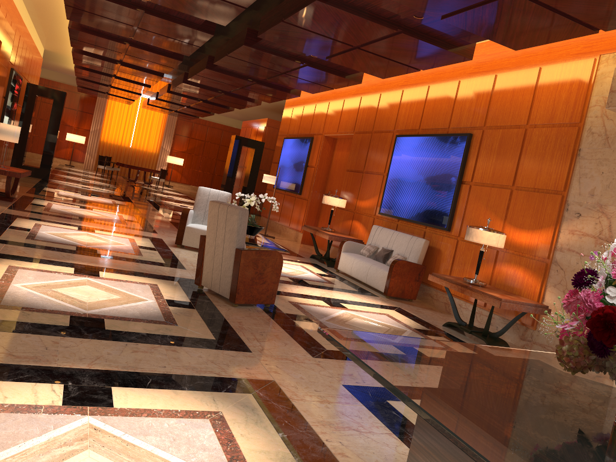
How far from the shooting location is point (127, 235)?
816 centimetres

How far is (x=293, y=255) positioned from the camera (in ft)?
33.2

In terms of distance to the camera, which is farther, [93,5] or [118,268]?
[93,5]

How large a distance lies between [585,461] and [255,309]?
13.6 ft

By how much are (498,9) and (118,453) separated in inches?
185

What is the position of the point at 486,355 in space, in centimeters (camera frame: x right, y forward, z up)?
(75, 223, -61)

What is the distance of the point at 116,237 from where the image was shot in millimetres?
7717

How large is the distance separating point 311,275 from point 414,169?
2451mm

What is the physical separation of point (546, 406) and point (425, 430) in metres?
0.42

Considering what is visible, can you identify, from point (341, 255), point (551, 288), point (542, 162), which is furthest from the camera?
point (341, 255)

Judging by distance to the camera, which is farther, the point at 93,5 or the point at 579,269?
the point at 93,5

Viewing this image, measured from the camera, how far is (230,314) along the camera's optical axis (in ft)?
16.0

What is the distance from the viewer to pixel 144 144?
87.4ft

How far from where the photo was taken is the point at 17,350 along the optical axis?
3.07 meters

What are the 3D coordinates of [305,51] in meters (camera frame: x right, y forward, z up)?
(-0.03, 7.92, 2.35)

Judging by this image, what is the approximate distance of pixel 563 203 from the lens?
6098 mm

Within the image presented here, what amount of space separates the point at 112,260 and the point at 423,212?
467 cm

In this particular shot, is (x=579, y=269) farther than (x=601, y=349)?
Yes

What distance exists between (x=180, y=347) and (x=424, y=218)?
540 cm

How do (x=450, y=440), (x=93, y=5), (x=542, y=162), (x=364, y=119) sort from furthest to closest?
(x=364, y=119)
(x=93, y=5)
(x=542, y=162)
(x=450, y=440)

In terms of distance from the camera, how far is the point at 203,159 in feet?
91.8

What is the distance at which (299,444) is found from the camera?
2.68 metres

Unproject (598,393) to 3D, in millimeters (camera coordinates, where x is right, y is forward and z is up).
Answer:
(1096, 2013, -693)
